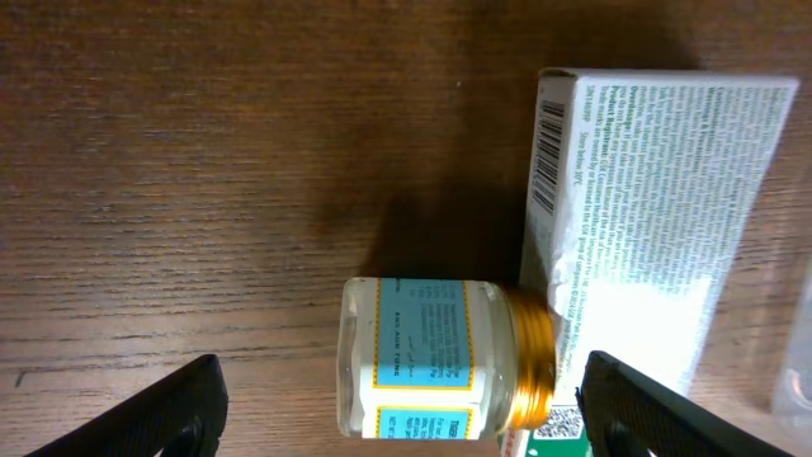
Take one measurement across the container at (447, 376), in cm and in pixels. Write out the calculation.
True size: about 5.2 cm
Opposite edges: (338, 358), (555, 358)
Apparent size = 555 - 338 = 217 px
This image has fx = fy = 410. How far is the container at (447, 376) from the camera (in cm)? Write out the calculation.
Distance = focal length * true size / apparent size = 410 * 5.2 / 217 = 9.8 cm
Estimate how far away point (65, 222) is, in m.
0.116
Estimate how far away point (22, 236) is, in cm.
11.6
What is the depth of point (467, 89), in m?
0.110
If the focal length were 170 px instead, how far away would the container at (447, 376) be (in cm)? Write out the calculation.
Distance = focal length * true size / apparent size = 170 * 5.2 / 217 = 4.1 cm
